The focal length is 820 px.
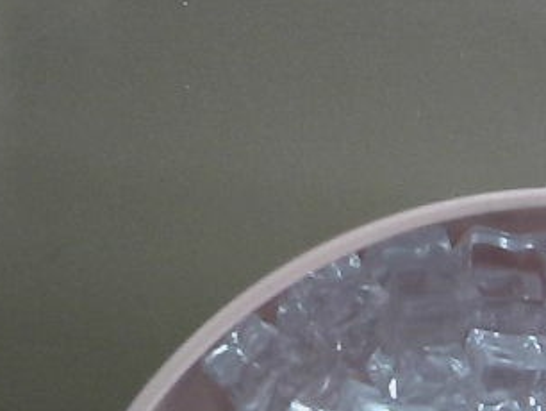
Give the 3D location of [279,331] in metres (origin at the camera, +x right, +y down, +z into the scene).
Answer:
(0.002, 0.031, 0.205)

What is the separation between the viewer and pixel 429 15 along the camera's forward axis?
0.25m

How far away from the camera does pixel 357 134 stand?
0.25 m

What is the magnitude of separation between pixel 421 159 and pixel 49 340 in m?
0.13

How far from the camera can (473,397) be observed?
215 millimetres

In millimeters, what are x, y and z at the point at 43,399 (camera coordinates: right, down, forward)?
(-71, 60, 263)

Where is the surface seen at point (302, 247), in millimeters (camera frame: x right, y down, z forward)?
(9, 13, 257)

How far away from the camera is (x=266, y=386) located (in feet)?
0.69

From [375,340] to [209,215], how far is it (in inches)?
2.79

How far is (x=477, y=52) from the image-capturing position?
0.25 metres

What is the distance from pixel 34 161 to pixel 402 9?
121 mm

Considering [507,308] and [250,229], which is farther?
[250,229]

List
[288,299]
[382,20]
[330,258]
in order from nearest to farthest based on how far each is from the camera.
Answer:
[330,258] < [288,299] < [382,20]

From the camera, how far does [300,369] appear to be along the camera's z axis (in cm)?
21.0

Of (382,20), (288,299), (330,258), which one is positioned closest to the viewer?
(330,258)

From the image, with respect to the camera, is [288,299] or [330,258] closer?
[330,258]

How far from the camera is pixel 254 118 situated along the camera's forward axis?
251 millimetres

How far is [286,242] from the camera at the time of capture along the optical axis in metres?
0.26

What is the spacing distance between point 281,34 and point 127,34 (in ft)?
0.15

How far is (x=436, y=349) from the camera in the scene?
214 mm

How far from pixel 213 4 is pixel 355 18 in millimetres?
43

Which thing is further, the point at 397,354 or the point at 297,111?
the point at 297,111
